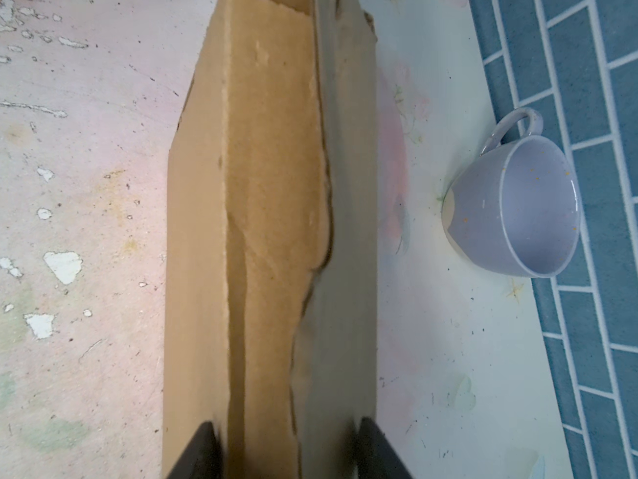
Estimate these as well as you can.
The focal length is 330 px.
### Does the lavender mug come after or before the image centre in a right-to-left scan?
Before

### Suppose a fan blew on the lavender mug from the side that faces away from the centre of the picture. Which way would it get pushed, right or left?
Left

